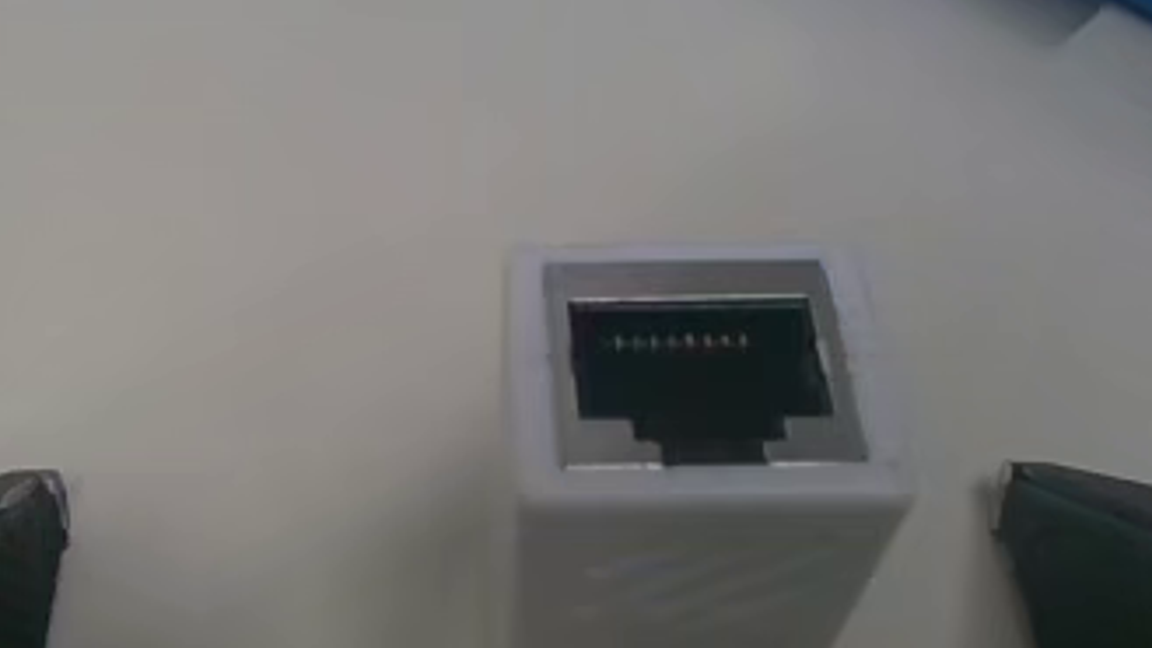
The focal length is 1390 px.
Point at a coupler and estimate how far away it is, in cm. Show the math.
Location: (702, 495)
Opposite edges: (512, 506), (908, 506)
Apparent size = 908 - 512 = 396 px
True size: about 2.0 cm
Depth = focal length * true size / apparent size = 1390 * 2.0 / 396 = 7.0 cm
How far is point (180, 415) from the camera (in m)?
0.110
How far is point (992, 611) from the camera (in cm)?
10.1
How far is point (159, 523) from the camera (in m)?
0.104
